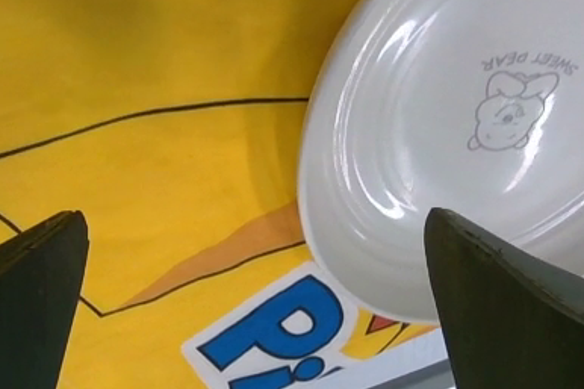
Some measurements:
- Would 200 millimeters of travel straight ahead put the fingertips further forward than the plate at (x=525, y=77)?
A) Yes B) No
- A) Yes
- Camera stays still; the plate at (x=525, y=77) moves. Right or left to be horizontally centred?
A) right B) left
- B) left
